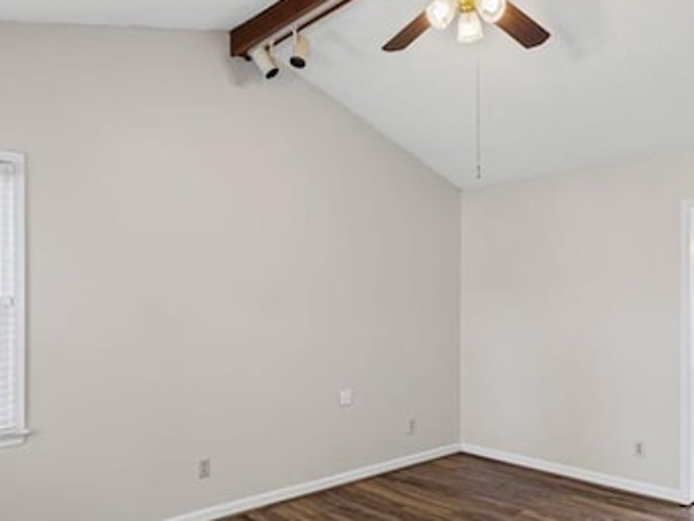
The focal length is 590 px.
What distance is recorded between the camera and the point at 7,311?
10.7ft

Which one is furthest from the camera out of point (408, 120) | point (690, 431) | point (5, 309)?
point (408, 120)

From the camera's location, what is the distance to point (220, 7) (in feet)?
12.1

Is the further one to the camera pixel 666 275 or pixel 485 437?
pixel 485 437

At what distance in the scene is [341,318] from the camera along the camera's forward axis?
4.66m

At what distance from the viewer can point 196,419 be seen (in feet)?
12.6

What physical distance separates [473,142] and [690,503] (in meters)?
3.15

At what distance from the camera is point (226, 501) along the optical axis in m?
3.91

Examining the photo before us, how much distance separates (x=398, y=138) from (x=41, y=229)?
2809 mm

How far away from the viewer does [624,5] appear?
302 cm

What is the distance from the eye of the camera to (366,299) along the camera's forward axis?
4826mm

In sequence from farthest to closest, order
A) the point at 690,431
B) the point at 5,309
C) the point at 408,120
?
1. the point at 408,120
2. the point at 690,431
3. the point at 5,309

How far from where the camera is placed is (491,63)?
12.4 feet

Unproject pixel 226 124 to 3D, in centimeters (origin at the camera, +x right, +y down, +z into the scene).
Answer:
(-78, -89, 417)

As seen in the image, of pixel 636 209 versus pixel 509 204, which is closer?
pixel 636 209

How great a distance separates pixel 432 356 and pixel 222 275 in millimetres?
2166

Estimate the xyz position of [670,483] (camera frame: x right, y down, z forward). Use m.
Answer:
(2.35, 1.61, 3.90)

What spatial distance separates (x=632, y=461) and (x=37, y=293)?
13.5 ft

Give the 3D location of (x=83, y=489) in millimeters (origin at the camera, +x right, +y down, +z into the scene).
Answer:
(-1494, 1322, 3402)

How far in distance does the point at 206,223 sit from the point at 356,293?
52.9 inches

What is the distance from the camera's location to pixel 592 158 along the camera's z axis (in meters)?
4.50

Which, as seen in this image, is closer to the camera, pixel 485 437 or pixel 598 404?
pixel 598 404

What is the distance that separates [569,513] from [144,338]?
3.00 metres
